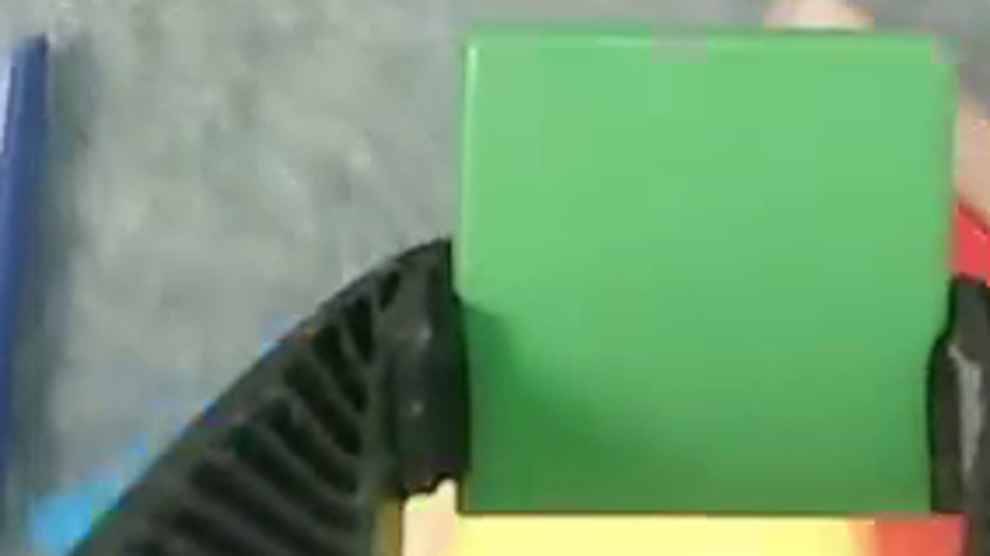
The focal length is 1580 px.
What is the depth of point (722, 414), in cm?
12.0
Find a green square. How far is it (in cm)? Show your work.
Location: (701, 211)
Edges: (456, 271), (946, 271)
Apparent span = 946 − 456 = 490 px
True span ≈ 3.8 cm
Depth = focal length × true span ÷ apparent span = 1580 × 3.8 ÷ 490 = 12.3 cm
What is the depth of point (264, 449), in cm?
10.2
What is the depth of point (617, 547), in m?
0.203
